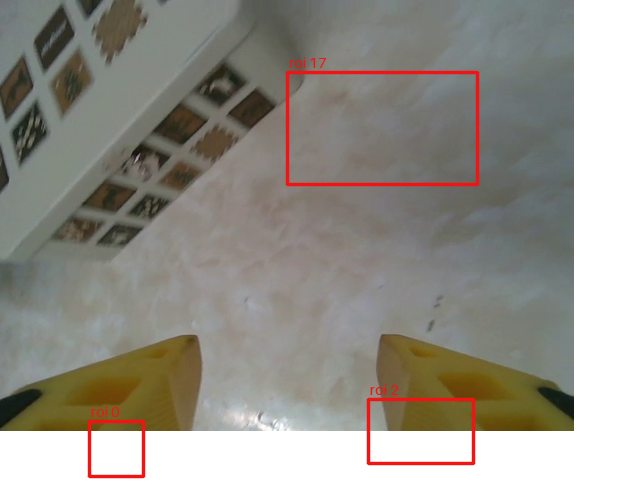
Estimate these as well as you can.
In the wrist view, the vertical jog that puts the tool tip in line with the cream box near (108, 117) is 0.036m up.
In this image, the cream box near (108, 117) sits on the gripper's left.
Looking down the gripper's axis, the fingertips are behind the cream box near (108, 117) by 0.146m.
